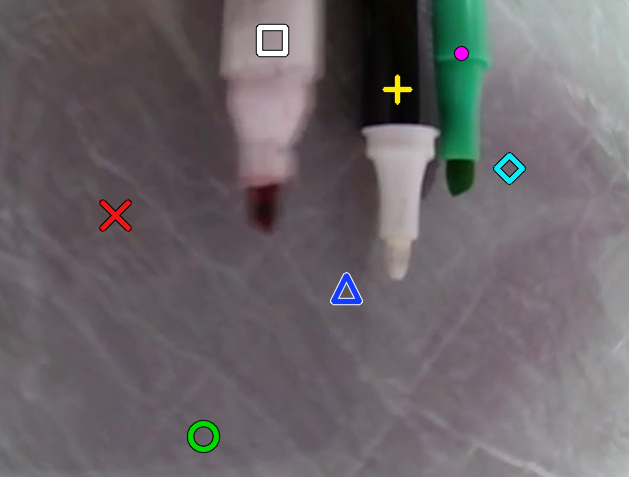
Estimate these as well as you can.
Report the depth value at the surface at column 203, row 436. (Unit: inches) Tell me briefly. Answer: 3.5 inches, roughly.
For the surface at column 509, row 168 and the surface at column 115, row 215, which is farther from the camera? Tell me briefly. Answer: The surface at column 509, row 168 lies farther out.
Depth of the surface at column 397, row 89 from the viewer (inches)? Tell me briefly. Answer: That's 3.5 inches.
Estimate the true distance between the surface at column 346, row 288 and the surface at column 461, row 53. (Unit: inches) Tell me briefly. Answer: That's roughly 2.0 inches.
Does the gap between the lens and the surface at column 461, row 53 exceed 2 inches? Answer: Yes.
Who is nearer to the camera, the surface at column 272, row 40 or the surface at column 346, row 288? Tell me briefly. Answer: That's the surface at column 272, row 40.
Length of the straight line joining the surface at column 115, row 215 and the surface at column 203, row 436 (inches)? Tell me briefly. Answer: Just about 1.7 inches.
